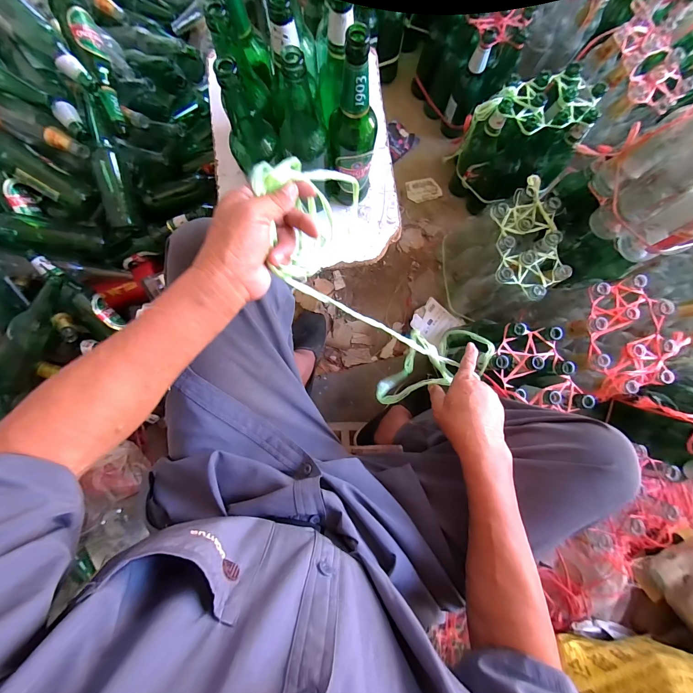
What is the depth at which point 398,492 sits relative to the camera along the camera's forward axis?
0.424 meters

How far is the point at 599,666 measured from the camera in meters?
0.607

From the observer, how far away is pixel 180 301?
0.277m

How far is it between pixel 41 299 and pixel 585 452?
91.9cm

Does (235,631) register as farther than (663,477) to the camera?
No

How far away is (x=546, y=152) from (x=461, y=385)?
63.6cm

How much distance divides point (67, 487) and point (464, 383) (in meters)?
0.415

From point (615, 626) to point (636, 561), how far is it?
15.2 centimetres

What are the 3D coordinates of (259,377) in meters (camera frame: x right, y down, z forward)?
(-0.115, 0.040, 0.422)

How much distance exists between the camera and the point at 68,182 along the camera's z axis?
688 millimetres

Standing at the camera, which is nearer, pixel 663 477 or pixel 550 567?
pixel 663 477

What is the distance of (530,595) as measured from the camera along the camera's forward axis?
315mm

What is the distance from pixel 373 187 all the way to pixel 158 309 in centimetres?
46.4

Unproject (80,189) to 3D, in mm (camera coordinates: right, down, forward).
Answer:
(-569, -336, 688)

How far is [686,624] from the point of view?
68.4 cm

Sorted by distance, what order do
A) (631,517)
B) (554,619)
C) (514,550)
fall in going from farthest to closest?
1. (554,619)
2. (631,517)
3. (514,550)

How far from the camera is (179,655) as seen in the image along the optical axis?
0.603ft

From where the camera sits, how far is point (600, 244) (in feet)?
2.259

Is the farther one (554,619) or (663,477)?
(554,619)

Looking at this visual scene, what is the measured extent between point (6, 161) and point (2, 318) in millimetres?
313

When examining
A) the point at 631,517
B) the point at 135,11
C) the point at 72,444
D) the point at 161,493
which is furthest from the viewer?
the point at 135,11

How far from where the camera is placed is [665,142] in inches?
20.83

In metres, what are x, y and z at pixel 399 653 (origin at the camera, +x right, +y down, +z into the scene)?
(0.040, 0.232, 0.242)
